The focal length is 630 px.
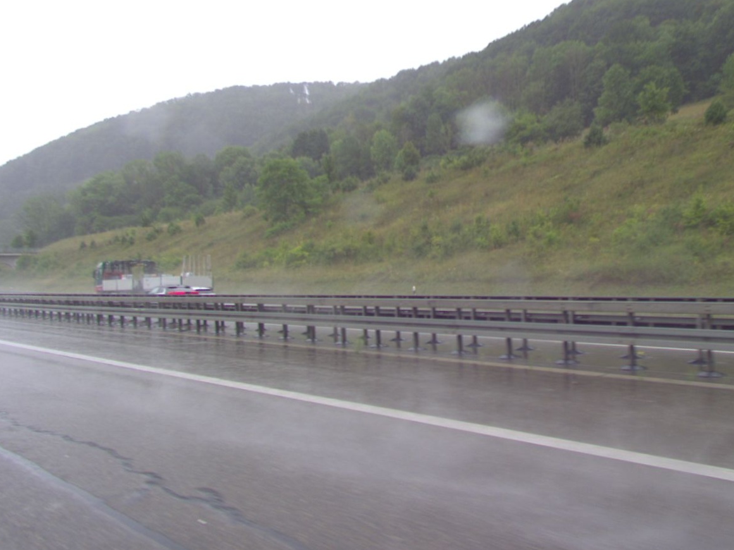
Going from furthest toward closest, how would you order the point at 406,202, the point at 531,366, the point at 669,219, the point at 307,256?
the point at 406,202 > the point at 307,256 > the point at 669,219 > the point at 531,366

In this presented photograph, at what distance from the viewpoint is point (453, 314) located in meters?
15.8

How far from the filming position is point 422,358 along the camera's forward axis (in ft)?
43.9

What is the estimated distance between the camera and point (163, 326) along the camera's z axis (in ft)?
81.0

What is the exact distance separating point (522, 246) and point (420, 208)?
76.1 feet

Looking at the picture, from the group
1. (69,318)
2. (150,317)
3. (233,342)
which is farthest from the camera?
(69,318)

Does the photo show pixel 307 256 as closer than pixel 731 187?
No

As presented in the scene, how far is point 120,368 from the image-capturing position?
12.7 meters

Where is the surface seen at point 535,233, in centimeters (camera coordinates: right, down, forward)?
(1262, -304, 4607)

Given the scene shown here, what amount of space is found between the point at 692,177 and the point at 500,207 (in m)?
17.3

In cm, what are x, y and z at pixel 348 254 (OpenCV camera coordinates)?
(-153, -188, 5917)

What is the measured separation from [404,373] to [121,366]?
5752 mm

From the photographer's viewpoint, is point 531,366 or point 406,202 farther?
point 406,202

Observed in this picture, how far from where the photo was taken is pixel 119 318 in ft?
90.6

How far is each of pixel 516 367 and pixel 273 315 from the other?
38.7 feet

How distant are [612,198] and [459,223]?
41.5ft

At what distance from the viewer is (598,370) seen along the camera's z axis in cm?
1042

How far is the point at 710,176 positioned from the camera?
43.5 meters

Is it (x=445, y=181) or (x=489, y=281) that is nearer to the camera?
(x=489, y=281)

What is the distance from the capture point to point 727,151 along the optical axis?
153 feet

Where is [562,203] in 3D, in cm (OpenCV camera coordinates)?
(1606, -572, 5031)

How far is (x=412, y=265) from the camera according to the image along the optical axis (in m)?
49.9

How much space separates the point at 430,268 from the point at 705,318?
3667 cm
